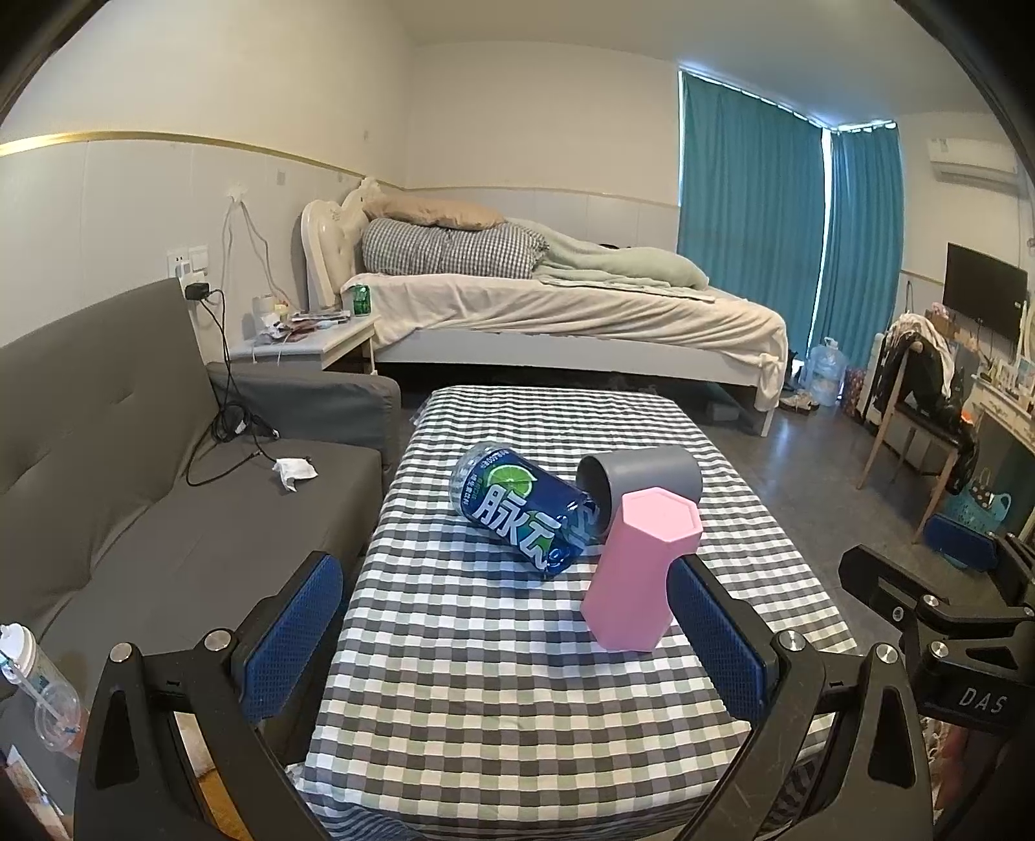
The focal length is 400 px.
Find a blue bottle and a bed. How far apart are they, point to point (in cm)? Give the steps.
Blue bottle: at (521, 510), depth ≈ 27.8 cm
Bed: at (570, 303), depth ≈ 147.6 cm
Difference in the image plane ≈ 64.2 cm
Depth difference = 147.6 − 27.8 = 119.8 cm
Straight-line distance = √(difference in the image plane² + depth difference²) = √(64.2² + 119.8²) = 135.9 cm
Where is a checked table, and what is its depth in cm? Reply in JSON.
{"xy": [505, 678], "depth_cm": 21.1}
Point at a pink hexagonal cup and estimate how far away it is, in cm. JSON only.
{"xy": [638, 570], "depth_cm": 20.5}
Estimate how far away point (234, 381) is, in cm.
83.0
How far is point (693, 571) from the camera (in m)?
0.092
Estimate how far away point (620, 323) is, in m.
1.481
